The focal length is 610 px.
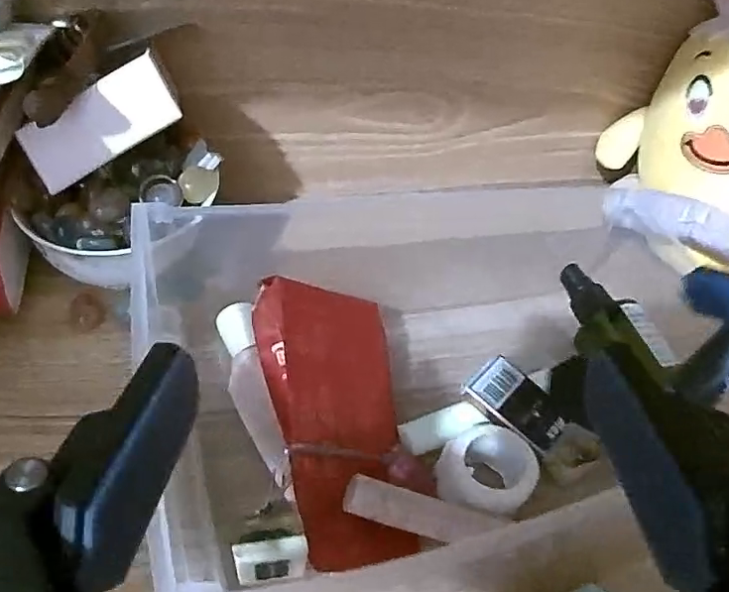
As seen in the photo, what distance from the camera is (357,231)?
0.275 m

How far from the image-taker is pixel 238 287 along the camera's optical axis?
279 millimetres

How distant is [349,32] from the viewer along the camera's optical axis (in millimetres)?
320

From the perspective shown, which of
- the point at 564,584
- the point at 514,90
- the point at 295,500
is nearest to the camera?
the point at 295,500

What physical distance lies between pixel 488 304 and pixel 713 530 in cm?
27.7

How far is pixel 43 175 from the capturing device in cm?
24.3

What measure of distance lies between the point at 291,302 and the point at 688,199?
0.778ft

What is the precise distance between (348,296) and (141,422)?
0.639ft

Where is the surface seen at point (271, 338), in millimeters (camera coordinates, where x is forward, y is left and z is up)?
(252, 39, -18)

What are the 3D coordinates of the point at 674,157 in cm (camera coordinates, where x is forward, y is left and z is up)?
(34.3, -19.7, 8.2)

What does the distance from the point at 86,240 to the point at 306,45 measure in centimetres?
16.3

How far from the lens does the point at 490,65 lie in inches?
14.14

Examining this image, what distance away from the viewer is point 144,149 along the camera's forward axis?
0.934ft

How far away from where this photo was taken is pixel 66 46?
0.738 ft

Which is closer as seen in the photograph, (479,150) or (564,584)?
(564,584)

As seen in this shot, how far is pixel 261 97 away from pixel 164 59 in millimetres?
62

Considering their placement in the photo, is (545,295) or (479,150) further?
(479,150)

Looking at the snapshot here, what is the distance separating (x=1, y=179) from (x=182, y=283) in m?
0.101

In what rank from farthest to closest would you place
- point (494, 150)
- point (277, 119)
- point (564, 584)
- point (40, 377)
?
1. point (494, 150)
2. point (277, 119)
3. point (40, 377)
4. point (564, 584)

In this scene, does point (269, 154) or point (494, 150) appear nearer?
point (269, 154)

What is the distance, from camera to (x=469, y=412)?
0.860 ft

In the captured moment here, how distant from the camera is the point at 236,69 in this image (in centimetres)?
31.8

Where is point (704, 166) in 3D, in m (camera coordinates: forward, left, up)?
(0.322, -0.206, 0.072)
